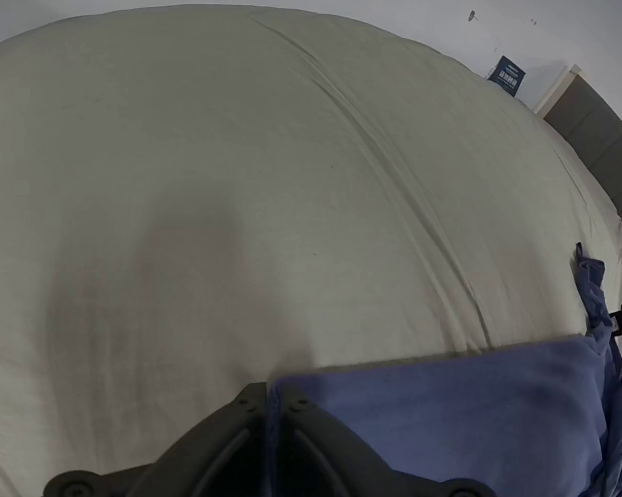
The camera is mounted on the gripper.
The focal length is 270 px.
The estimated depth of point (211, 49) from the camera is 10.3 inches.
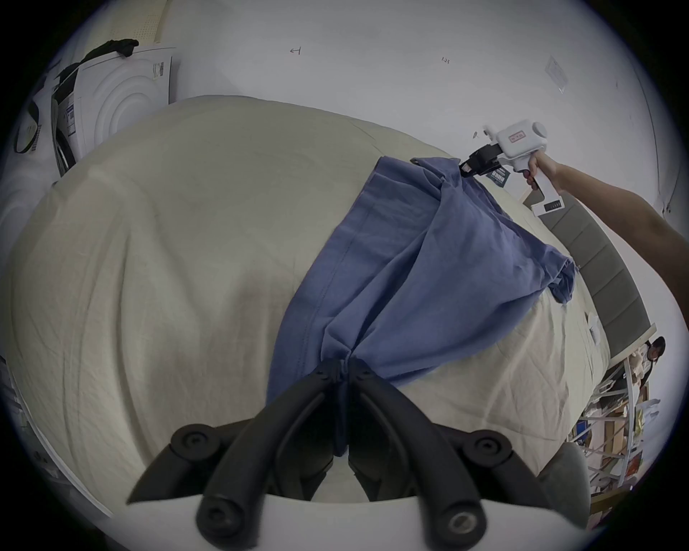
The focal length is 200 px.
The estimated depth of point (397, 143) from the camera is 20.7 inches.
